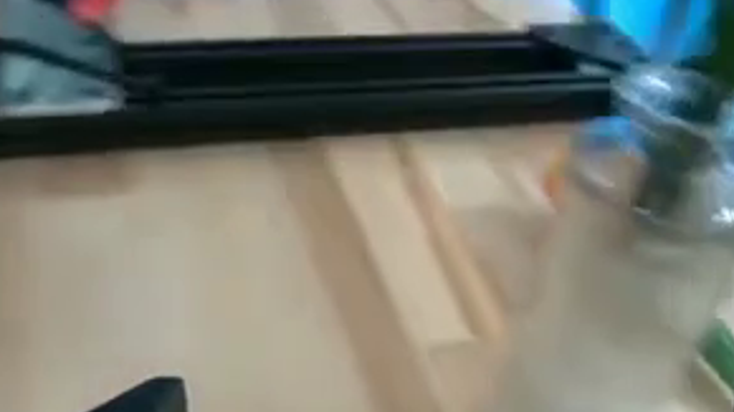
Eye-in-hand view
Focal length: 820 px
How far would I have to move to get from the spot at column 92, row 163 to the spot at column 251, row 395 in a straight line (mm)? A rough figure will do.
~162 millimetres

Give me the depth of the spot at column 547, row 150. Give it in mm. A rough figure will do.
~433 millimetres

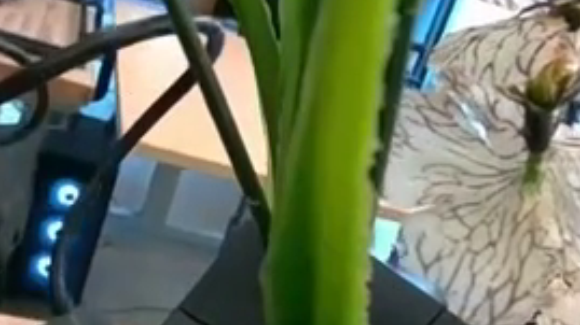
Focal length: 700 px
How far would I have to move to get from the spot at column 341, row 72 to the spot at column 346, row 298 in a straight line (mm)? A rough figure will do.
~23 millimetres

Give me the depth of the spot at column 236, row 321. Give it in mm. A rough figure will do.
~72 millimetres

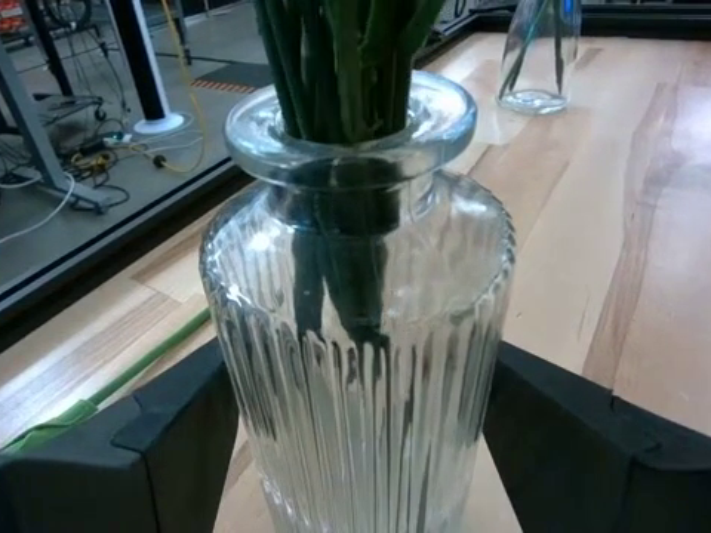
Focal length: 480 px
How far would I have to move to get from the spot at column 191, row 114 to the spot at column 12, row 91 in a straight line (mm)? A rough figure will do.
~1104 millimetres

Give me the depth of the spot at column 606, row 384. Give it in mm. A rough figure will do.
~189 millimetres

